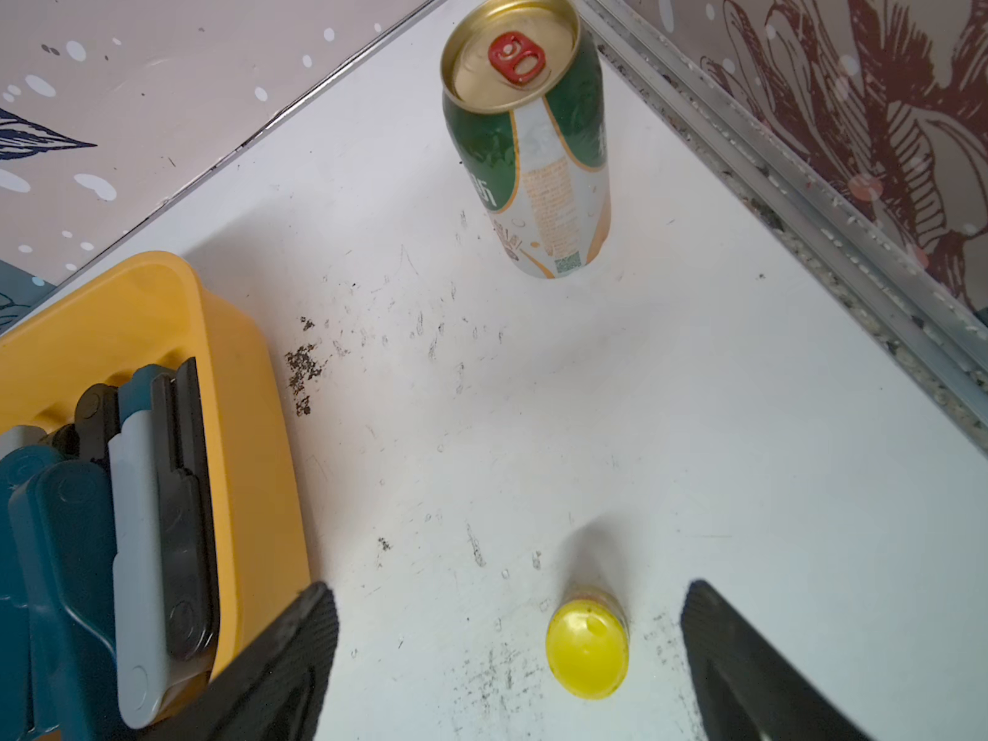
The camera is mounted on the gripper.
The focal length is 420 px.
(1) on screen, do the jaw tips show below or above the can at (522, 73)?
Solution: In the image, the jaw tips are below the can at (522, 73).
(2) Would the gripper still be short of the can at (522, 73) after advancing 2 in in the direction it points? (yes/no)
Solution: yes
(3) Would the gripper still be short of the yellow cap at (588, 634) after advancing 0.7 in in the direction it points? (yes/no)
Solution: yes
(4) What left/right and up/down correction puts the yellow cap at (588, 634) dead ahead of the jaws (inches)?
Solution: Shift 1.2 in right and 3.0 in down.
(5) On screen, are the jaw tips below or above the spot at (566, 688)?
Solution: The jaw tips appear above the spot at (566, 688) in the image.
